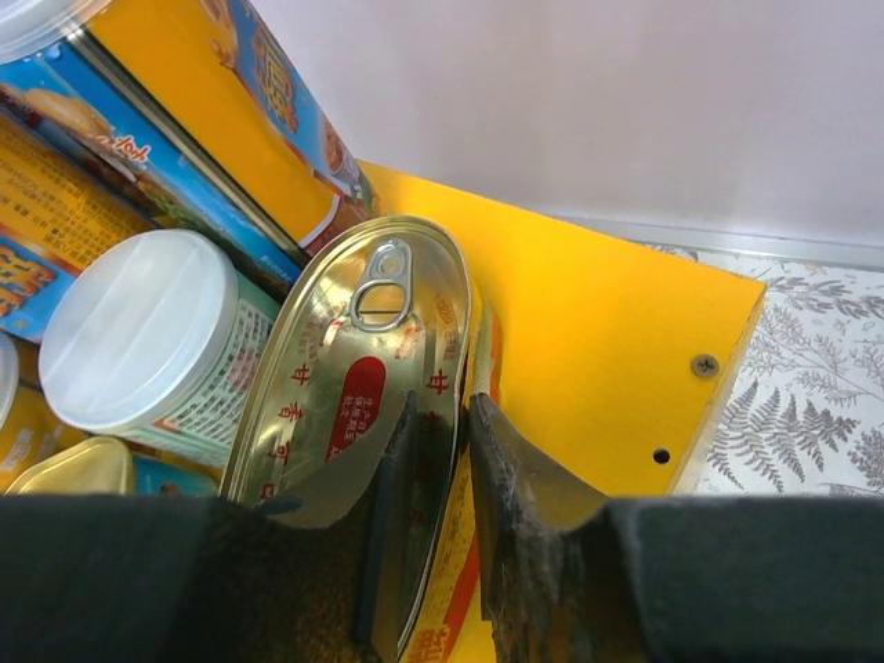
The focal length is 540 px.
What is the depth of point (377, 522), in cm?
6.4
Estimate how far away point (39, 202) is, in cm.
16.9
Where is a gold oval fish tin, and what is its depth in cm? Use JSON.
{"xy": [379, 321], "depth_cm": 16.4}
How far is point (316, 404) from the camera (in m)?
0.161
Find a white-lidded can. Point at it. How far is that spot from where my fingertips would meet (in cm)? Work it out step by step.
Where the fingertips would meet: pixel (444, 405), depth ~ 14.9 cm
White-lidded can: pixel (155, 341), depth ~ 15.6 cm
Forward = object depth - fingertip depth = 15.6 - 14.9 = 0.7 cm
Right of the fingertips ~ -8.4 cm
Down from the fingertips ~ -1.7 cm
Straight-line distance = sqrt(forward**2 + right**2 + down**2) = sqrt(0.7**2 + (-8.4)**2 + (-1.7)**2) = 8.6 cm
